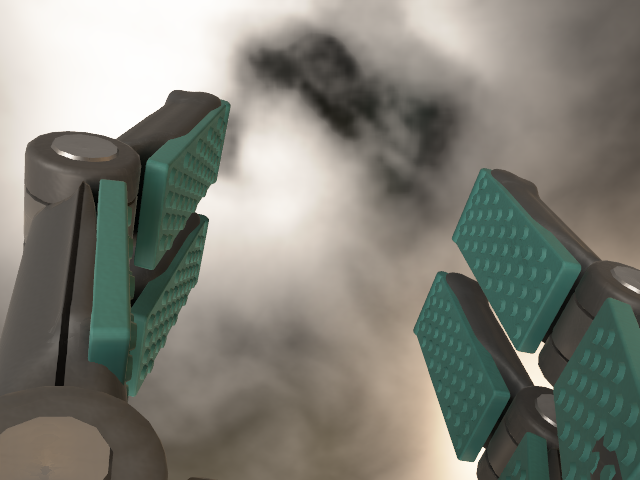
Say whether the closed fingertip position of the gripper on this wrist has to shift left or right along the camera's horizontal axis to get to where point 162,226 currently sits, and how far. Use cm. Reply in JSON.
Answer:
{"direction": "left", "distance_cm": 2.9}

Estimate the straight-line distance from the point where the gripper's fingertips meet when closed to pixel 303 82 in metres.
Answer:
0.060

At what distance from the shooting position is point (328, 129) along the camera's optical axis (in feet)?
0.555

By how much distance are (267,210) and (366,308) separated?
0.168 ft

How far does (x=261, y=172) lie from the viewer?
6.91 inches

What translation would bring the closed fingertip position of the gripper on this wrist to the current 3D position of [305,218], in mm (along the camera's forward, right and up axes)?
(54, -8, 10)

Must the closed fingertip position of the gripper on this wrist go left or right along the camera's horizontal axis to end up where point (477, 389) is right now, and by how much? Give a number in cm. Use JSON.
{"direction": "right", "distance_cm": 3.0}

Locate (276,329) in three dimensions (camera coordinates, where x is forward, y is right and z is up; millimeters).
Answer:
(204, -16, -33)

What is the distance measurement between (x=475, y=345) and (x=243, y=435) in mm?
138

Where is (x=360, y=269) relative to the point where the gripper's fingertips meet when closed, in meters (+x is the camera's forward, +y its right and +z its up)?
(0.063, 0.011, -0.007)

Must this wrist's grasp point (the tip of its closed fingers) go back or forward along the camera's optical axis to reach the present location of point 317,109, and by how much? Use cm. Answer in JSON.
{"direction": "forward", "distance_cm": 3.7}

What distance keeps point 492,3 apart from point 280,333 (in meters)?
0.128

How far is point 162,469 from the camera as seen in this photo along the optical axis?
1.53 inches

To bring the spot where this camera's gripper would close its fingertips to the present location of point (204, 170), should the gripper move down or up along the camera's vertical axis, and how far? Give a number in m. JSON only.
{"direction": "up", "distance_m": 0.018}

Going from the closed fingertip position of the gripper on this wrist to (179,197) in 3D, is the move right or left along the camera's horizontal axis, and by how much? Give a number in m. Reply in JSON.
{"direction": "left", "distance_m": 0.027}

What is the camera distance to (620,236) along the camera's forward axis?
18.6cm

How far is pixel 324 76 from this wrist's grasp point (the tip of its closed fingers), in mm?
61

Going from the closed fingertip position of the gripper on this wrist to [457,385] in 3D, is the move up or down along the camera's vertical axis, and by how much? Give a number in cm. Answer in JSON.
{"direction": "down", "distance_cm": 2.9}

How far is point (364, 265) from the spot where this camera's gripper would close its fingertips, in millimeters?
63

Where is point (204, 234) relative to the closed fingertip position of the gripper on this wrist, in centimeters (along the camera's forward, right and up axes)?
(1.1, -3.2, 0.5)
